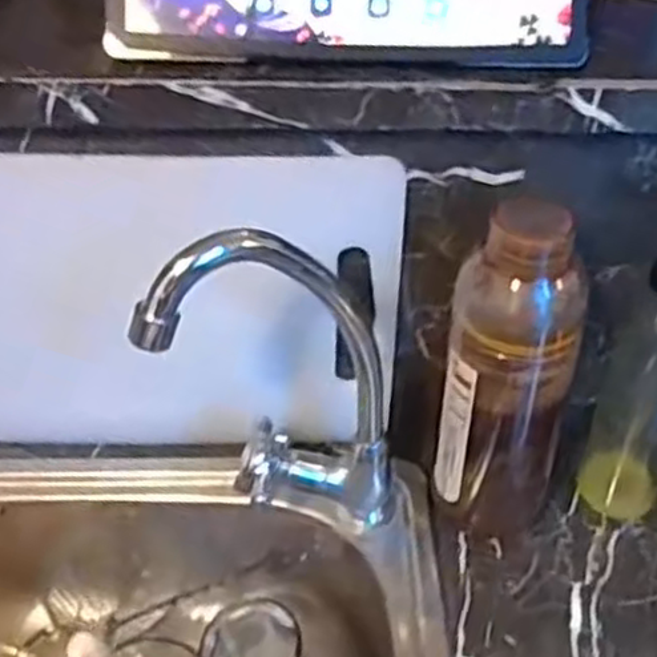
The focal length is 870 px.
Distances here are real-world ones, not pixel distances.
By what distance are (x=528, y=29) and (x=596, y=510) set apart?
0.34m

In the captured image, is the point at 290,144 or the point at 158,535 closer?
the point at 290,144

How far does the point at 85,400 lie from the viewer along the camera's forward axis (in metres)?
0.65

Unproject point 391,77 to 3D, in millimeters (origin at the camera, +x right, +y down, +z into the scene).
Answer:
(34, -134, 458)

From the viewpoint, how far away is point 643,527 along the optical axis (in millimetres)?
604

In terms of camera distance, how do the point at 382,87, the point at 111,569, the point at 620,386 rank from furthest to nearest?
the point at 111,569 → the point at 620,386 → the point at 382,87

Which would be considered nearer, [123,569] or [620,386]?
[620,386]

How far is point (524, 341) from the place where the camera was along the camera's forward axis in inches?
18.92

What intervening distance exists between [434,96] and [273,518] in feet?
1.14

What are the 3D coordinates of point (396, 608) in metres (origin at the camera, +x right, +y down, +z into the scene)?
(0.044, 0.175, 0.556)

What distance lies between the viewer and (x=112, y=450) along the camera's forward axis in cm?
65.9

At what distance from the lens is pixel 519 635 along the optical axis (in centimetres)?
54.6

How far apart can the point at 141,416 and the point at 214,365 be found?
0.07 metres

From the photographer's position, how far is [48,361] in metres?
0.63

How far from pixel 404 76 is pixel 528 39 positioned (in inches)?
2.73

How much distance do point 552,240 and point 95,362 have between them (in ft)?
1.14

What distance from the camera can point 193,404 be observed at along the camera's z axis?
0.67 m

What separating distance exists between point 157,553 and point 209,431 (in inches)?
3.77

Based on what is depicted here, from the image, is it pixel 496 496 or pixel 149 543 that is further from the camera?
pixel 149 543

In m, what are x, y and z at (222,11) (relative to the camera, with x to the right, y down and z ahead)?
(-0.055, -0.167, 0.453)

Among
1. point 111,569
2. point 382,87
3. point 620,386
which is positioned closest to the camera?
point 382,87

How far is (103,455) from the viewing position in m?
0.66

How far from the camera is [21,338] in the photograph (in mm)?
614
